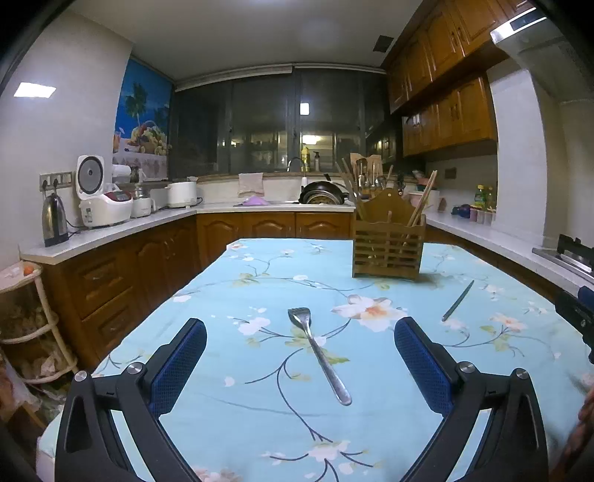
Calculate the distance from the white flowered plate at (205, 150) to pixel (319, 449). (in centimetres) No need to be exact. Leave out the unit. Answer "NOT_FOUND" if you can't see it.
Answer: NOT_FOUND
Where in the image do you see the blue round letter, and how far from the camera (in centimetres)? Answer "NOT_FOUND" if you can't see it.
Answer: NOT_FOUND
the depth at the floral blue tablecloth at (260, 426)? (in centimetres) No need to be exact. Leave out the unit. Answer "NOT_FOUND" if you can't see it.
Answer: 17
How long would a straight line from pixel (306, 423) to pixel (362, 411) be? (in centimetres) No need to be exact. Leave out the unit.
Answer: 6
I'm trying to figure out if pixel (379, 405) or pixel (188, 154) is closer to the camera. Which?
Answer: pixel (379, 405)
